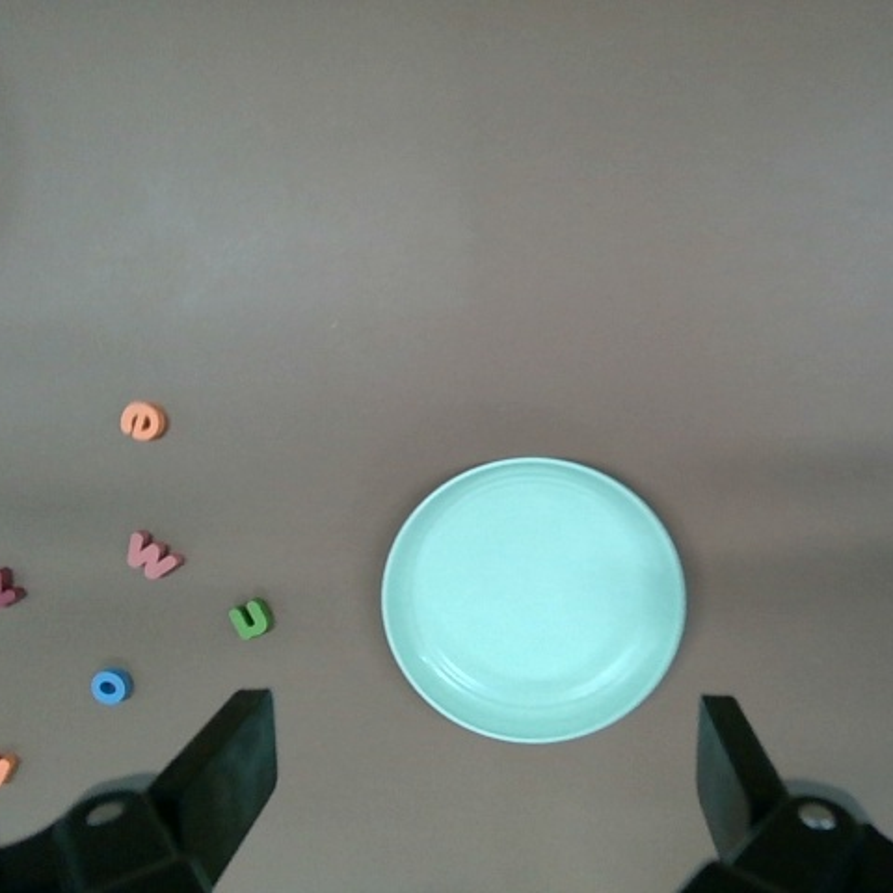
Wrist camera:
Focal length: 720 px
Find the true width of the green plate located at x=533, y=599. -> 20.0 centimetres
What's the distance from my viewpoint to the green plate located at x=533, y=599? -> 49.6 centimetres
